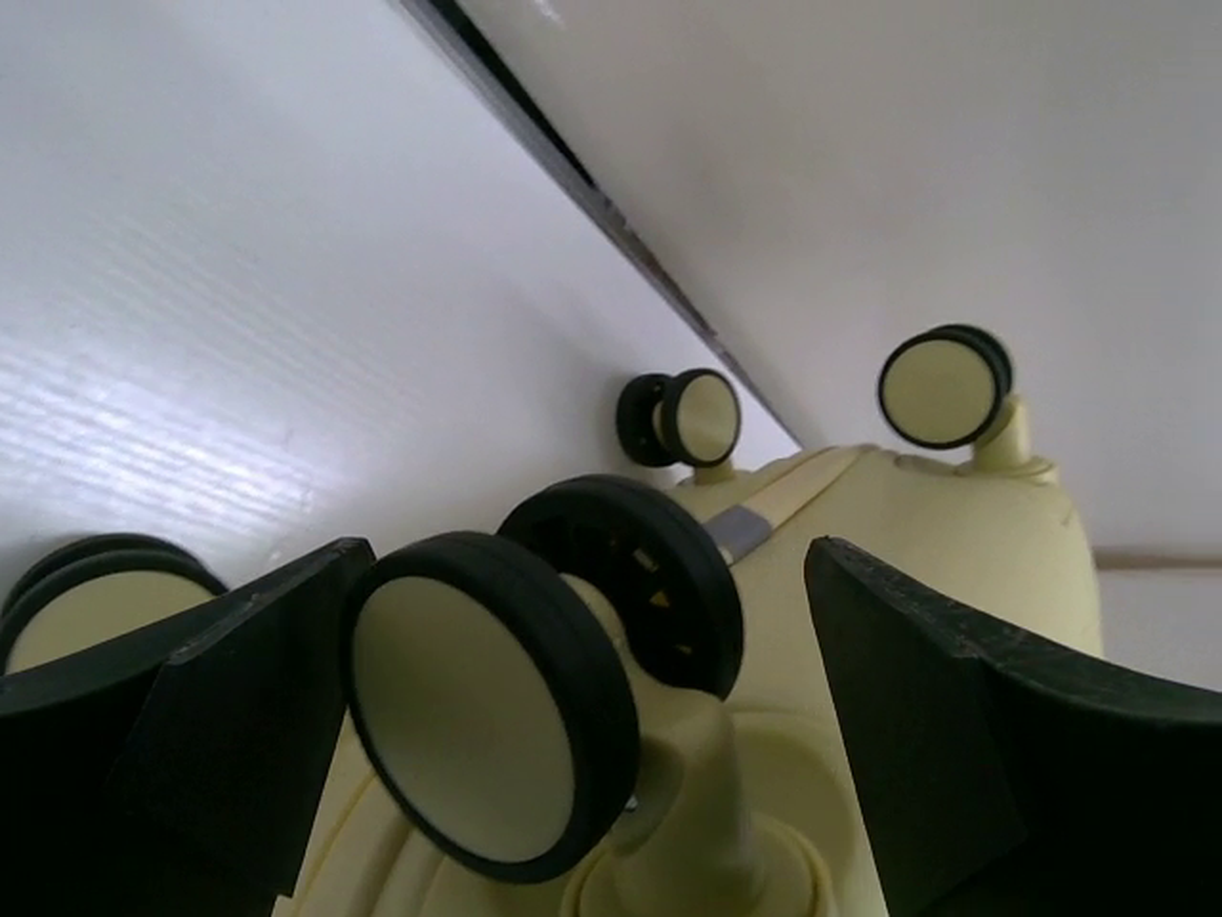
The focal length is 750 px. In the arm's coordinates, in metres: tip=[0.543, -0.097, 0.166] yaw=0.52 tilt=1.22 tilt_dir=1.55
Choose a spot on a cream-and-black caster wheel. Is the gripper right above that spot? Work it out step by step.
Cream-and-black caster wheel: at (96, 591)
Where the gripper would land: (208, 535)
Error right in the image ≈ -0.043 m
Error up in the image ≈ -0.011 m
Image right, in the arm's axes = (cos(yaw), sin(yaw)) = (cos(0.52), sin(0.52)) = (0.868, 0.497)
Image up, in the arm's axes = (-sin(yaw), cos(yaw)) = (-0.497, 0.868)
Move = error right × image right + error up × image up = -0.043 × (0.868, 0.497) + (-0.011) × (-0.497, 0.868) = (-0.032, -0.031) m
Target = tip + move = (0.543, -0.097) + (-0.032, -0.031) = (0.511, -0.128) m
Distance to move = √((-0.032)² + (-0.031)²) = 0.045 m
Lined up (within 0.02 m)? 0.045 ≥ 0.02, so no
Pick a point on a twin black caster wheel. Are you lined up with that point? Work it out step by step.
Twin black caster wheel: at (655, 438)
Where the gripper would land: (208, 535)
Error right in the image ≈ 0.223 m
Error up in the image ≈ 0.045 m
Image right, in the arm's axes = (cos(yaw), sin(yaw)) = (cos(0.52), sin(0.52)) = (0.868, 0.497)
Image up, in the arm's axes = (-sin(yaw), cos(yaw)) = (-0.497, 0.868)
Move = error right × image right + error up × image up = 0.223 × (0.868, 0.497) + 0.045 × (-0.497, 0.868) = (0.171, 0.150) m
Target = tip + move = (0.543, -0.097) + (0.171, 0.150) = (0.714, 0.053) m
Distance to move = √(0.171² + 0.150²) = 0.227 m
Lined up (within 0.02 m)? 0.227 ≥ 0.02, so no
